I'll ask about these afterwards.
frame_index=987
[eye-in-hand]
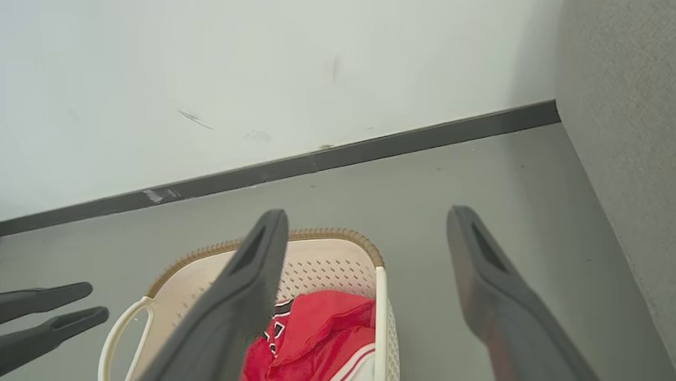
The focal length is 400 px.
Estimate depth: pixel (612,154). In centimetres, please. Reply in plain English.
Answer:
It's roughly 32.1 cm from the lens.
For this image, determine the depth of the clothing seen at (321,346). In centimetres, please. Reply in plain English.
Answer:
44.5 cm from the camera.
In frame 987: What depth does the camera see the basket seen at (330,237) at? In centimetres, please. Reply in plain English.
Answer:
42.0 cm, roughly.
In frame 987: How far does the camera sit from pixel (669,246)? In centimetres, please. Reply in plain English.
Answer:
Looks like 25.2 cm.
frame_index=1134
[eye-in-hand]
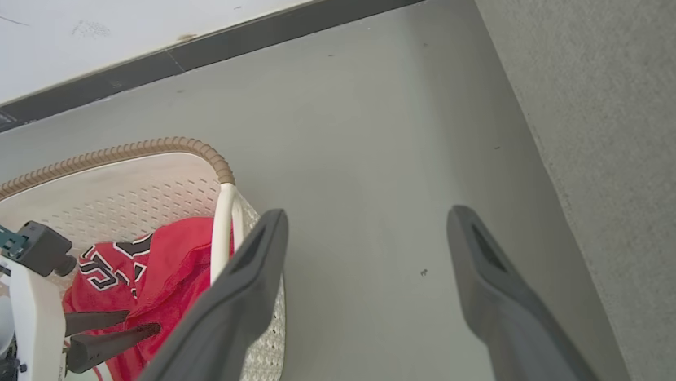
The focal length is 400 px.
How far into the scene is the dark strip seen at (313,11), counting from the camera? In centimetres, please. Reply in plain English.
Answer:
Estimated at 51.3 cm.
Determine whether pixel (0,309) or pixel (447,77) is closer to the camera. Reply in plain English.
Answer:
Pixel (0,309) sits closer.
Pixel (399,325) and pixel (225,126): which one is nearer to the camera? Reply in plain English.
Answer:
It's pixel (399,325).
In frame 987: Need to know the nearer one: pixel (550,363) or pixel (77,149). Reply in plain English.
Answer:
It's pixel (550,363).
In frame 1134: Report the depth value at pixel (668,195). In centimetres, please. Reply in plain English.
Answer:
13.9 cm, roughly.
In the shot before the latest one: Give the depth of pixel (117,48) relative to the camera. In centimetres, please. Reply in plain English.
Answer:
Close to 55.8 cm.
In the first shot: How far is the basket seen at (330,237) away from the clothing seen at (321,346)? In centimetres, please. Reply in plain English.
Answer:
The distance is about 12.8 cm.
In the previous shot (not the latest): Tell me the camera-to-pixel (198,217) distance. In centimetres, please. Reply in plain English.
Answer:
Around 74.9 cm.
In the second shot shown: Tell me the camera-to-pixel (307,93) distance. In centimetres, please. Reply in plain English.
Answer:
That's 49.9 cm.
